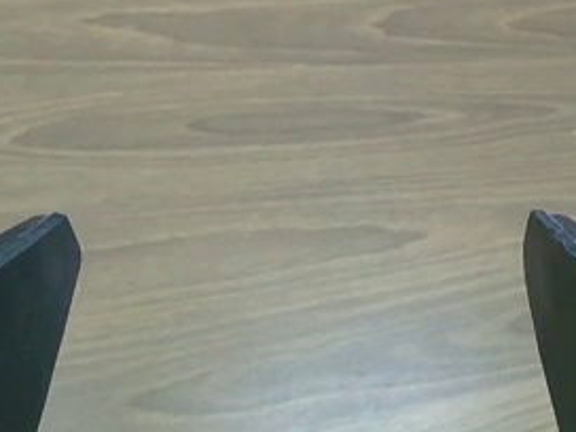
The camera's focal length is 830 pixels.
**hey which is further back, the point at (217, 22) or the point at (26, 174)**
the point at (217, 22)

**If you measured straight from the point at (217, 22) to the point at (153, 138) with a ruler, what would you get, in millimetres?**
95 millimeters

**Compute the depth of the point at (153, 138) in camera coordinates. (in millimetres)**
463 millimeters

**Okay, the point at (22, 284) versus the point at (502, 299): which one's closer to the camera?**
the point at (22, 284)

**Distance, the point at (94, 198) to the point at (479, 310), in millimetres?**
225 millimeters

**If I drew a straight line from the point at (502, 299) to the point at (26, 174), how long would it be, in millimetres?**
276 millimeters

